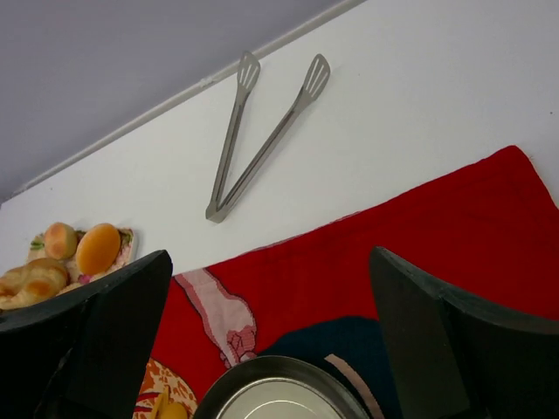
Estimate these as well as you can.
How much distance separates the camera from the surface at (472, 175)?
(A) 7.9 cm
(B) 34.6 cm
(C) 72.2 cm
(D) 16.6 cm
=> (B)
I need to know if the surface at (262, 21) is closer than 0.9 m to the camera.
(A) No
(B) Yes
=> (B)
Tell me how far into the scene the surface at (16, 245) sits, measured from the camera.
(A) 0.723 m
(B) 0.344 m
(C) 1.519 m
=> (A)
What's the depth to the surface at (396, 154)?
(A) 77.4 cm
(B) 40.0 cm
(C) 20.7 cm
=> (B)
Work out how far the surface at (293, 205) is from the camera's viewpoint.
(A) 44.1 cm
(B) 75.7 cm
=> (A)
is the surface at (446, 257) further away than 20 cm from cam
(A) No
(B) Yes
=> (B)
